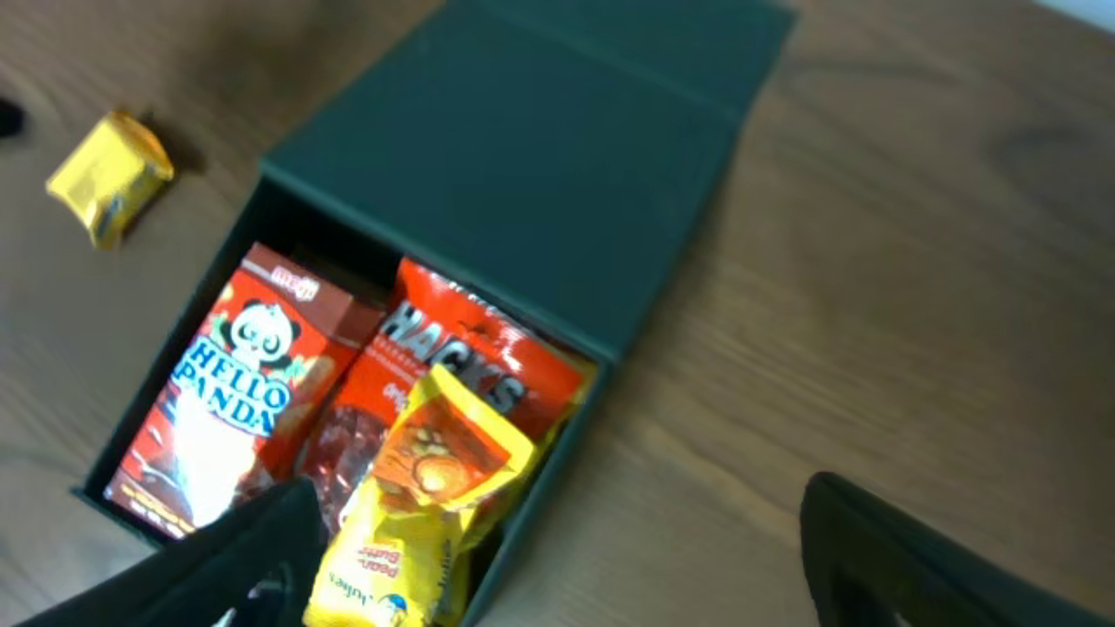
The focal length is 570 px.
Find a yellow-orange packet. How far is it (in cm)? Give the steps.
Pixel: (455, 453)
Edges: (360, 488), (461, 543)
Size in pixels = sqrt((461 - 360)**2 + (543 - 488)**2) = 115 px
Physical size ~ 5.3 cm
Depth = focal length * physical size / size in pixels = 570 * 5.3 / 115 = 26.3 cm
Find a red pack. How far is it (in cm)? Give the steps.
Pixel: (284, 331)
Edges: (167, 531), (315, 277)
Size in pixels = sqrt((315 - 167)**2 + (531 - 277)**2) = 294 px
Physical size ~ 13.7 cm
Depth = focal length * physical size / size in pixels = 570 * 13.7 / 294 = 26.6 cm
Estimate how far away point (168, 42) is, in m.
0.382
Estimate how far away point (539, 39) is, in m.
0.348
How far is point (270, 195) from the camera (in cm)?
28.4
